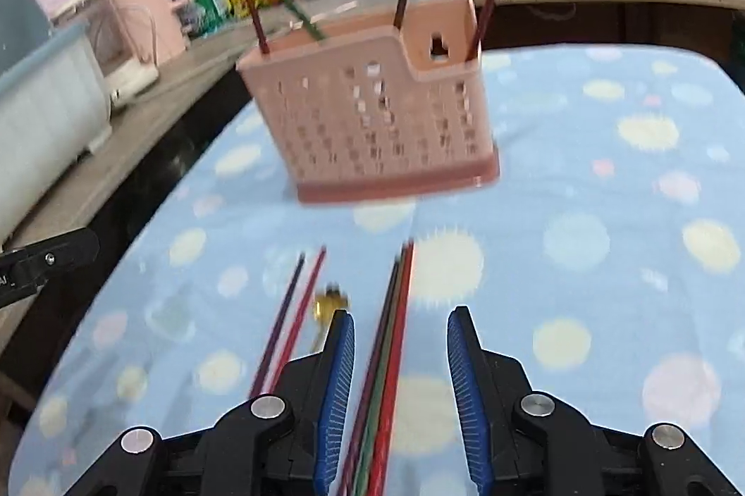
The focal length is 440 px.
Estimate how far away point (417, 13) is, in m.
0.321
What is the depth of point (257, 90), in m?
0.325
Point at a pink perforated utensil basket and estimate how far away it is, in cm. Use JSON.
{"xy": [367, 116], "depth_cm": 32.6}
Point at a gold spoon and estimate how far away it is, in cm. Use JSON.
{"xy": [332, 297], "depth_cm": 29.8}
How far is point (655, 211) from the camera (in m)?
0.287
